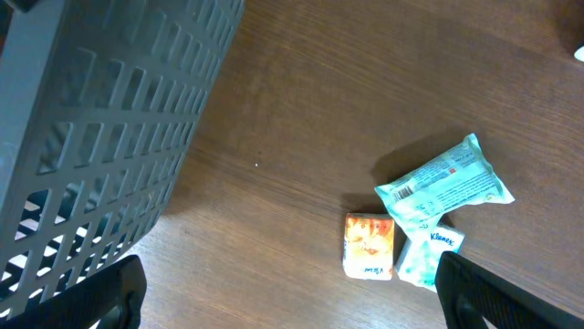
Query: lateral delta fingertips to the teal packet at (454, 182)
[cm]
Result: That's 17.5 cm to the right.
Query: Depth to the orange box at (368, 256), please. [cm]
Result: The depth is 34.7 cm.
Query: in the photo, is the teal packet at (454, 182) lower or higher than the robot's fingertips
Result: The teal packet at (454, 182) is higher in the photo.
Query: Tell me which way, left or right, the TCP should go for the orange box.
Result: I'm going with right.
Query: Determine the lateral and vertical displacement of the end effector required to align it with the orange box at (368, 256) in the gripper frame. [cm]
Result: Move the gripper 8.8 cm to the right and 17.6 cm down.
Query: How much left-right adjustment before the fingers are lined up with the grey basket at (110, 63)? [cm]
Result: My estimate is 10.0 cm to the left.
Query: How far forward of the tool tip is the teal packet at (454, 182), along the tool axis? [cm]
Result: 20.9 cm ahead.
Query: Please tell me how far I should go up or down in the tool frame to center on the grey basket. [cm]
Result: Roughly 5.1 cm up.
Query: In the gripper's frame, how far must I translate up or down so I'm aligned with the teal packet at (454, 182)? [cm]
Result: You'd move 8.5 cm down.
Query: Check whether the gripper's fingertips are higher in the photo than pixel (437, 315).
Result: Yes.
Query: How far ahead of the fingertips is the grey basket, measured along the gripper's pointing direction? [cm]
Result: 9.8 cm from the fingertips.
